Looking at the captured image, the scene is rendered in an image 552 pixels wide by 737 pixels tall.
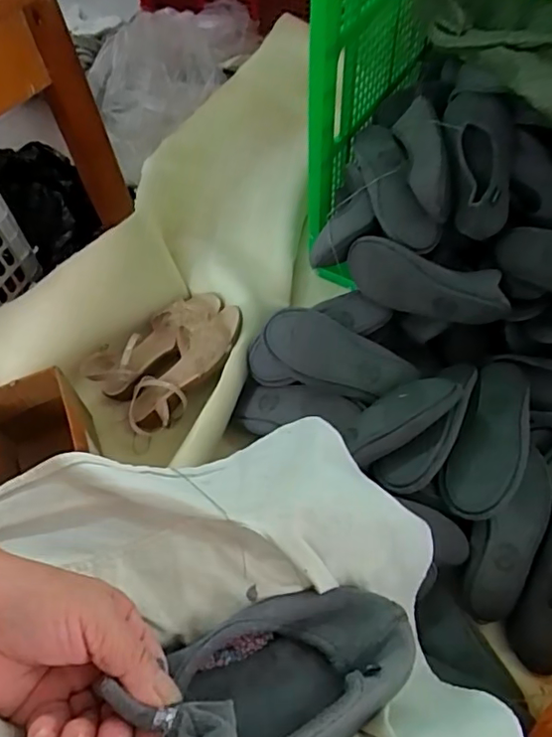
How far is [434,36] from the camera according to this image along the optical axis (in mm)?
847

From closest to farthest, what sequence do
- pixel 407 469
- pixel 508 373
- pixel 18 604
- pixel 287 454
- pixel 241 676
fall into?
pixel 18 604 → pixel 241 676 → pixel 287 454 → pixel 407 469 → pixel 508 373

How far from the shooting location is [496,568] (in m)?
0.703

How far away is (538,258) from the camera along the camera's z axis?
78.0cm

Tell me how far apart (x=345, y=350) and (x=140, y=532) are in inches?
18.96

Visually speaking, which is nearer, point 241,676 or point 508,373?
point 241,676

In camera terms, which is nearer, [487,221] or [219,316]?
[487,221]

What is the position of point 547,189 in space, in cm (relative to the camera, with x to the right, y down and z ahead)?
(39.1, -25.8, 79.9)

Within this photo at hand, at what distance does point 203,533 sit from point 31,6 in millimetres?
574

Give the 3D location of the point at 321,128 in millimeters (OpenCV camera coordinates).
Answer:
(66, -352, 815)

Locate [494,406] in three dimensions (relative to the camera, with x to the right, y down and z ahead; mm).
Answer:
(307, 54, 779)

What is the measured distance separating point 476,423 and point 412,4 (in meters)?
0.674

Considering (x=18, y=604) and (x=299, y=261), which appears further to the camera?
(x=299, y=261)

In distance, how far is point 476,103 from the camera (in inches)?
32.71

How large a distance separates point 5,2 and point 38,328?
474mm

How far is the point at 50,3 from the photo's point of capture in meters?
0.599

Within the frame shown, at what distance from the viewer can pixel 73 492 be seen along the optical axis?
383 mm

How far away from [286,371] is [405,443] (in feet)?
0.658

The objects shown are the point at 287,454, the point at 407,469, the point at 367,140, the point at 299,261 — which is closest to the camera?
the point at 287,454

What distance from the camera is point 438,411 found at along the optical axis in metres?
0.712

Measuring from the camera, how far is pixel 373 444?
2.327 ft

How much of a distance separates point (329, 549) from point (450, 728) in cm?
12.8

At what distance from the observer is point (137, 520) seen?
14.90 inches
